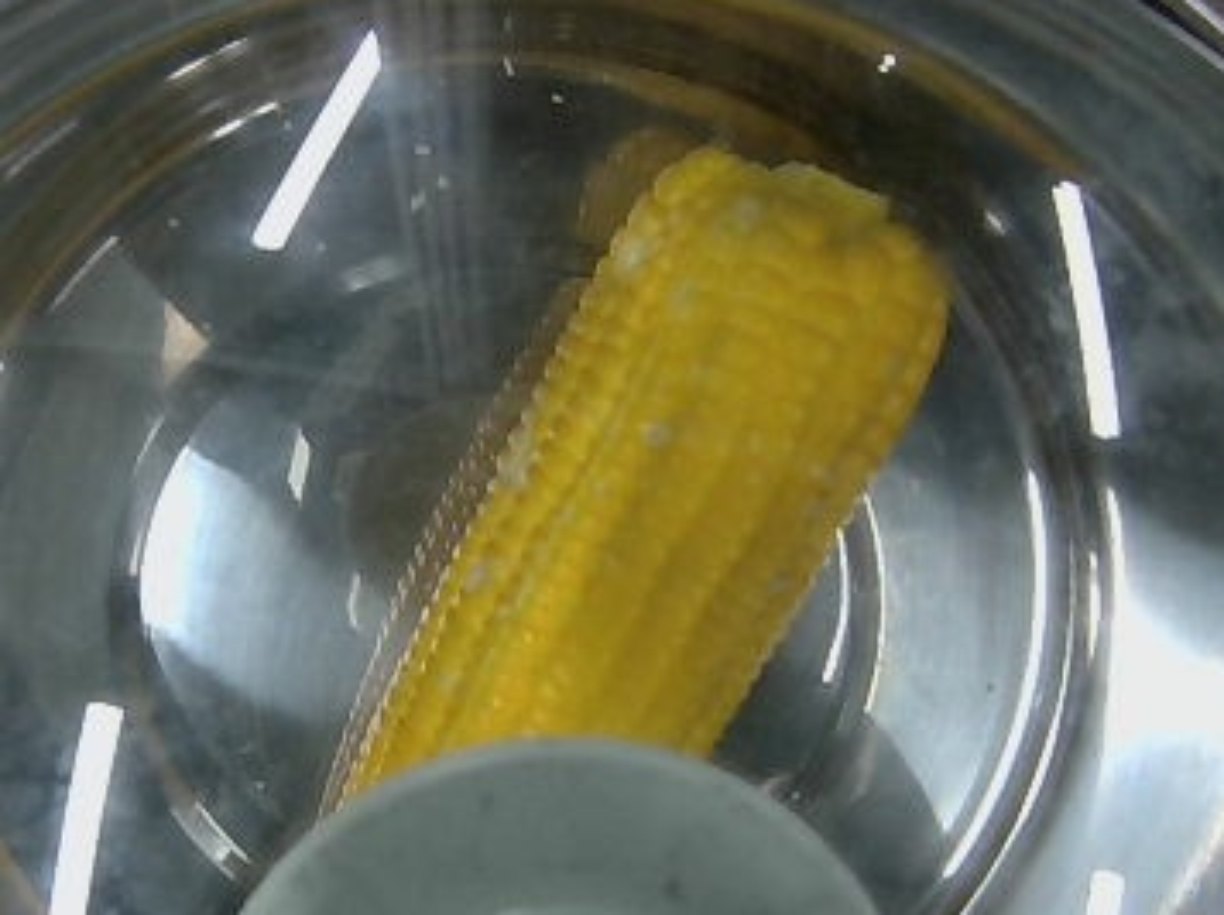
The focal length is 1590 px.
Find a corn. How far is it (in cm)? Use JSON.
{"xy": [749, 347], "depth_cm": 21.3}
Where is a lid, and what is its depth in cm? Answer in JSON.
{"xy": [46, 382], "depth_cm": 23.8}
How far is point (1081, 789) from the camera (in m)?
0.257
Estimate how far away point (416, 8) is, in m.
0.194
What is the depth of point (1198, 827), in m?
0.232
